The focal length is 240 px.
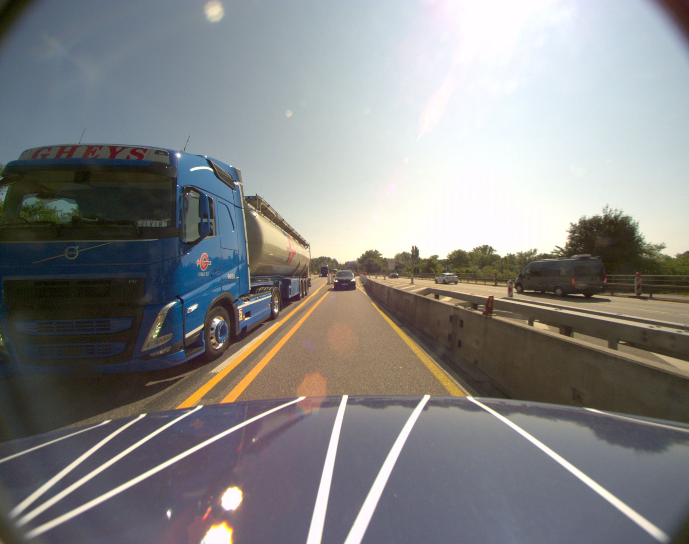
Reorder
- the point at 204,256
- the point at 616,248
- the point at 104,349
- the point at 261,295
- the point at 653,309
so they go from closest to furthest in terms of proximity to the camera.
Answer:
the point at 104,349, the point at 204,256, the point at 261,295, the point at 653,309, the point at 616,248

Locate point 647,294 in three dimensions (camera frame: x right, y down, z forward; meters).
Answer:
(19.86, 1.32, 15.93)

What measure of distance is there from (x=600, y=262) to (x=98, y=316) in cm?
2037

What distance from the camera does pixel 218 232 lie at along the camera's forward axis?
4581 mm

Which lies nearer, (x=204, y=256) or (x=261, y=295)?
(x=204, y=256)

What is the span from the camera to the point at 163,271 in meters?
3.24

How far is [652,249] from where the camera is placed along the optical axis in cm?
1837

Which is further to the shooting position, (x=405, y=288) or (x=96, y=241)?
(x=405, y=288)

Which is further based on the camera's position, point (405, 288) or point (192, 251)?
point (405, 288)

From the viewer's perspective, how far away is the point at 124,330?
10.4 ft

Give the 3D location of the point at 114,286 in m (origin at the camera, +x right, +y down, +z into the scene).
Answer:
(-3.00, 0.15, 3.14)

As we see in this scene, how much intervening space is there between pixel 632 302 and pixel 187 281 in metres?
20.5

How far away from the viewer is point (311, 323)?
312 inches

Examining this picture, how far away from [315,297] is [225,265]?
11.3 metres

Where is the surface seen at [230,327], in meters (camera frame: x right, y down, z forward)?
(-2.44, 1.13, 5.13)

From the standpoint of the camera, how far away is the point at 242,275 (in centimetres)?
538

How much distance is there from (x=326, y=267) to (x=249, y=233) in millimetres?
72235

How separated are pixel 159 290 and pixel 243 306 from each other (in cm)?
269

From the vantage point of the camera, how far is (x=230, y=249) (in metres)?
5.08

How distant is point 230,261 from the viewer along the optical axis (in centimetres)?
499

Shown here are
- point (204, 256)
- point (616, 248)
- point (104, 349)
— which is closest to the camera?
point (104, 349)

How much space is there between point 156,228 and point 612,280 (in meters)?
20.3

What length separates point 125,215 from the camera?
5.05 meters
